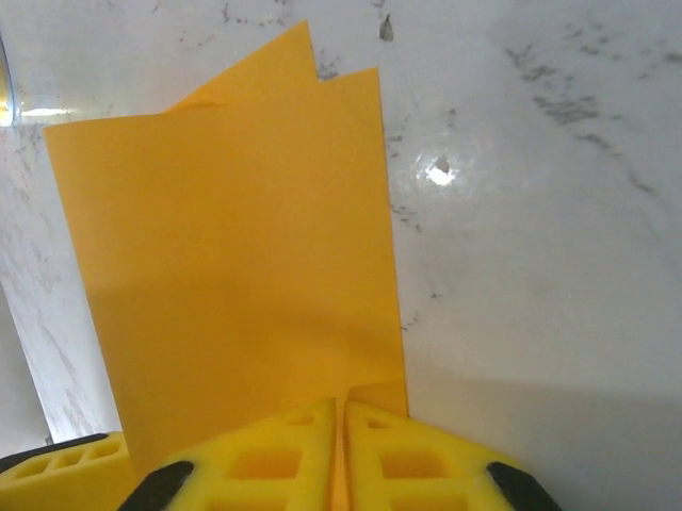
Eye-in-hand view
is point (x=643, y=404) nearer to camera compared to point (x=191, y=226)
yes
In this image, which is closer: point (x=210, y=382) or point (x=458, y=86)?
point (x=458, y=86)
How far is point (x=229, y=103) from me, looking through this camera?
9.3 cm
